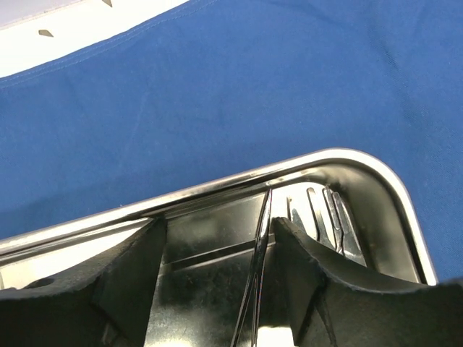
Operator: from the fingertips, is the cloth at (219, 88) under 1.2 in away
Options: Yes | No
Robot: No
